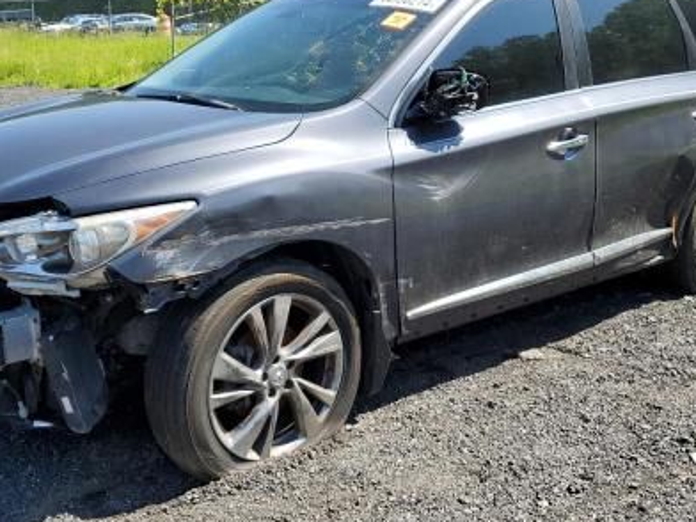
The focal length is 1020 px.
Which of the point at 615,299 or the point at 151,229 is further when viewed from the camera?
the point at 615,299

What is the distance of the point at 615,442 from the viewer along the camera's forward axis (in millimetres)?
3845

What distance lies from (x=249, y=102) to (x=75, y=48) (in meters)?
20.7

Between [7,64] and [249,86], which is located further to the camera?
[7,64]

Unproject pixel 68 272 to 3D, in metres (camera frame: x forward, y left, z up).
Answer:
(3.13, 0.86, -0.04)

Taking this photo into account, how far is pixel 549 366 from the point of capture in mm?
4620

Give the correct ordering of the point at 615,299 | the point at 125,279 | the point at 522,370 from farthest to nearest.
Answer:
the point at 615,299 → the point at 522,370 → the point at 125,279

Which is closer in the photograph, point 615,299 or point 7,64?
point 615,299

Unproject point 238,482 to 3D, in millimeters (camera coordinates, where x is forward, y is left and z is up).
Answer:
(3526, 377, -763)

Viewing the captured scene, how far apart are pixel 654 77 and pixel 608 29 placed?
373 millimetres

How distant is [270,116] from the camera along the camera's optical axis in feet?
12.4

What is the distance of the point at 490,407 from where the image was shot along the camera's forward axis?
4.18 metres

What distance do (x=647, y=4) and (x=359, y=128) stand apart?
2.12 meters

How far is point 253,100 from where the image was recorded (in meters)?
4.05

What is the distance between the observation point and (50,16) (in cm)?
3163

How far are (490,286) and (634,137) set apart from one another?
3.75ft

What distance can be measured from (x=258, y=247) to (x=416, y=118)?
35.8 inches

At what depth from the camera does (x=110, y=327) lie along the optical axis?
3326mm

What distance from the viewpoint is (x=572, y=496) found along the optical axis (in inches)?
136

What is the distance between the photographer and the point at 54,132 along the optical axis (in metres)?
3.76

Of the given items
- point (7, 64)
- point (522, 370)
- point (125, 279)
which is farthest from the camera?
point (7, 64)

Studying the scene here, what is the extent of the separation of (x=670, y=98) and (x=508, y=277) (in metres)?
1.41

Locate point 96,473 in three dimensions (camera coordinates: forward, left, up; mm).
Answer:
(3654, 901, -760)
